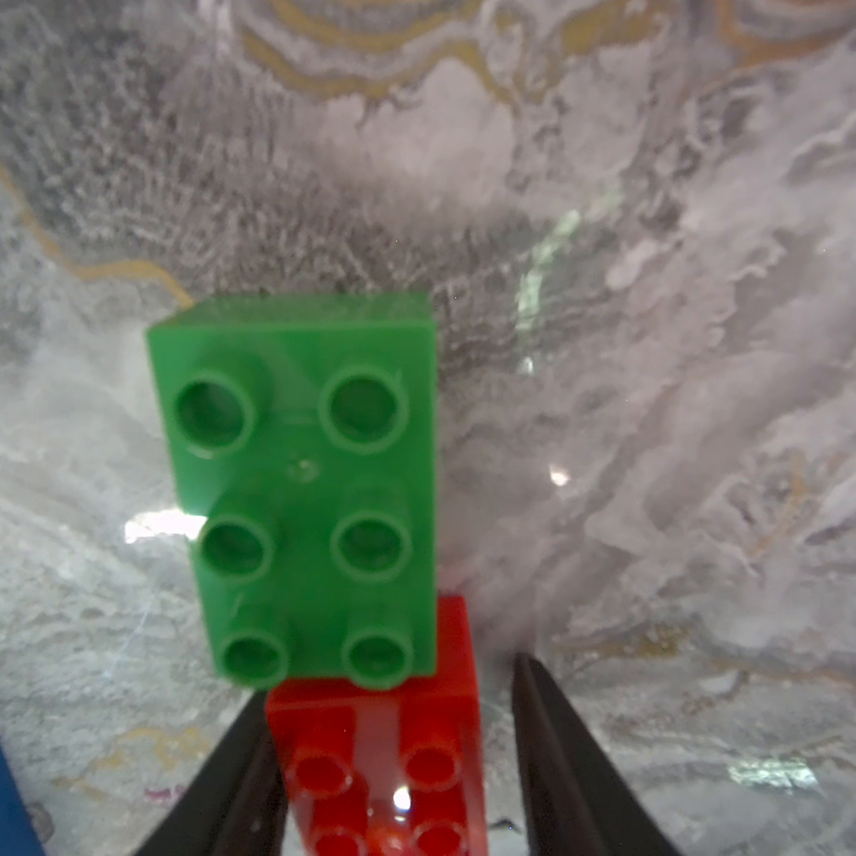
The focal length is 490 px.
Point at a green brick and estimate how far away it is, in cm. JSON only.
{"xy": [298, 474], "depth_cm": 5.7}
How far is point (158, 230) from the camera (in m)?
0.068
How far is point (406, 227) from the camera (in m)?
0.067
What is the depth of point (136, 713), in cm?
10.0
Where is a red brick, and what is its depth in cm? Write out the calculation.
Location: (382, 768)
Opposite edges: (272, 737), (480, 725)
Size in pixels = √((480 − 272)² + (737 − 725)²) = 208 px
True size ≈ 3.1 cm
Distance = focal length × true size / size in pixels = 490 × 3.1 / 208 = 7.3 cm
